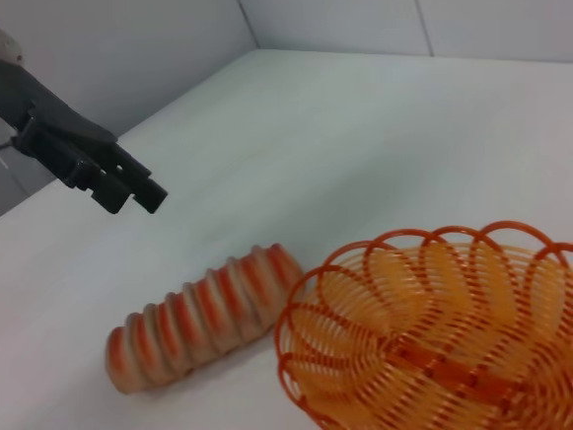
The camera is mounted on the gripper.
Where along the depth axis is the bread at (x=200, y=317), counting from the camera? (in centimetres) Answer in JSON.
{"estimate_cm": 38.3}
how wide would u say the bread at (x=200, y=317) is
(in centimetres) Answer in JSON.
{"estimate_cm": 5.6}
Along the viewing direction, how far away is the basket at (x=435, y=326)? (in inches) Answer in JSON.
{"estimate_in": 12.9}
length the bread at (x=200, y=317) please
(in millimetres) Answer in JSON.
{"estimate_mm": 142}
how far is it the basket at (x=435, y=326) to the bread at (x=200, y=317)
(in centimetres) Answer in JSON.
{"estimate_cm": 14.5}
